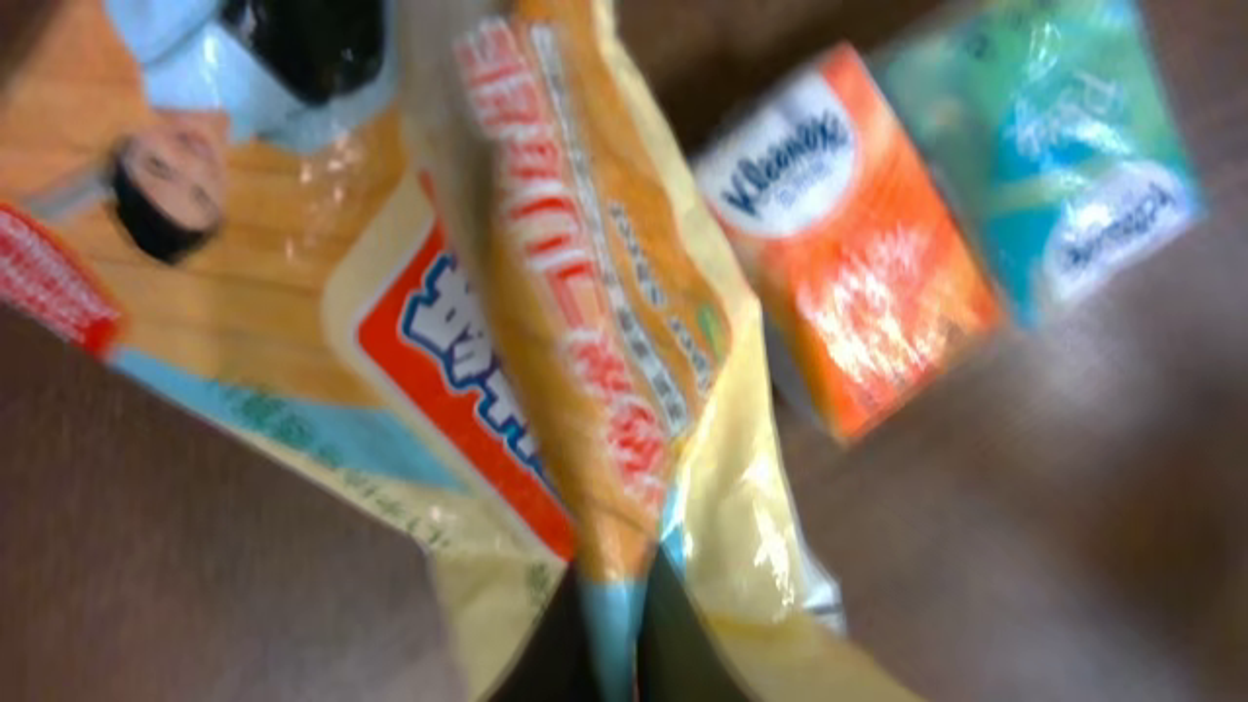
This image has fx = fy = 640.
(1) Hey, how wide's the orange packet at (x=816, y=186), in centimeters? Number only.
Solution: 4.5
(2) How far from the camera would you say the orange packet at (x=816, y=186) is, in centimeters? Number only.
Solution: 13.2
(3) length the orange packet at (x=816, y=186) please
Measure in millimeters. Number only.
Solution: 74
